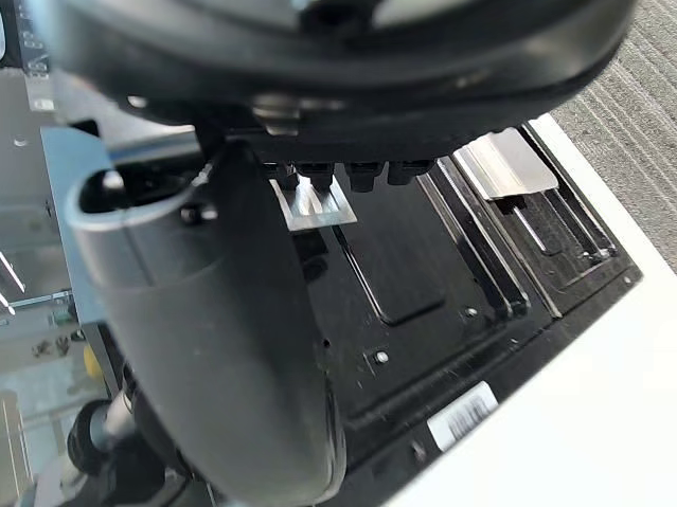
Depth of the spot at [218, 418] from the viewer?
61 millimeters.

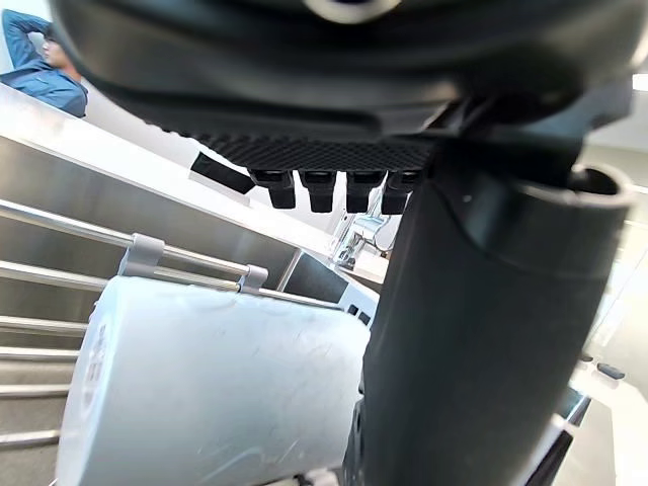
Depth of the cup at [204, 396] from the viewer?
96 millimeters.

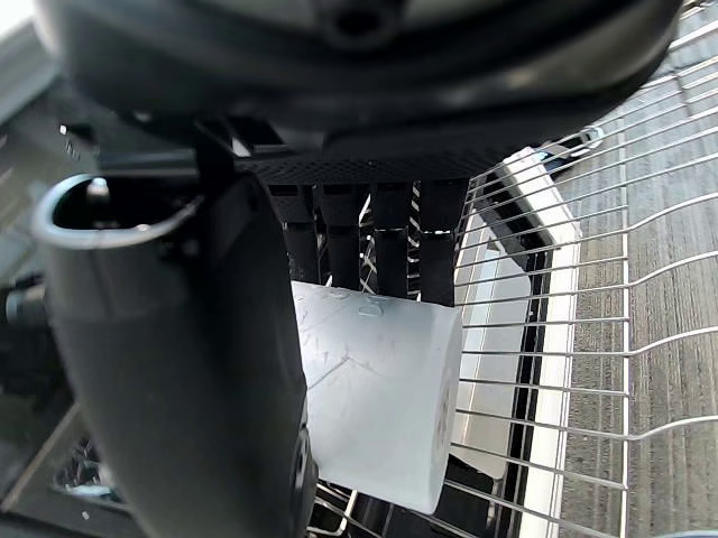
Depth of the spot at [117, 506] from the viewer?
182 millimeters.

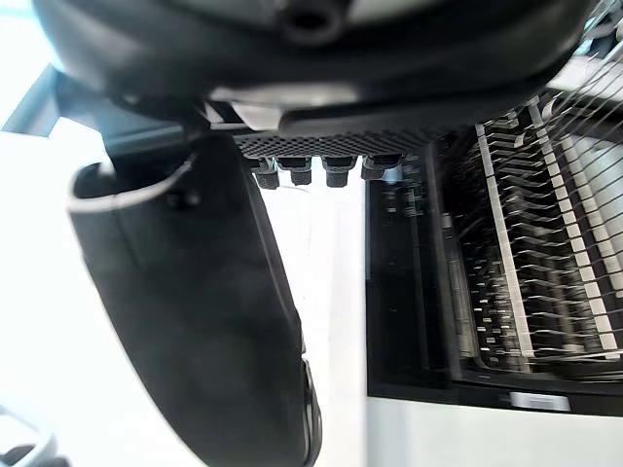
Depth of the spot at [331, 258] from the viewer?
327 millimeters.

